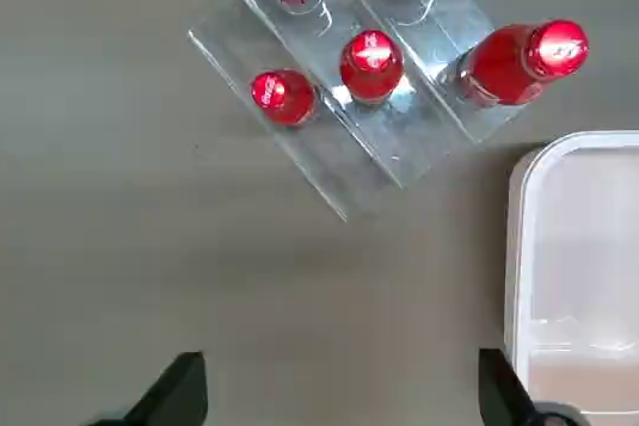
**Side offset from my fingertips to the Coca-Cola bottle located at (x=520, y=59)?**
3.5 inches to the right

**What is the depth value of the Coca-Cola bottle located at (x=520, y=59)?**
9.7 inches

**Give the up/down error between the gripper's forward axis and the Coca-Cola bottle located at (x=520, y=59), measured in the wrist camera view.**
4.5 inches up

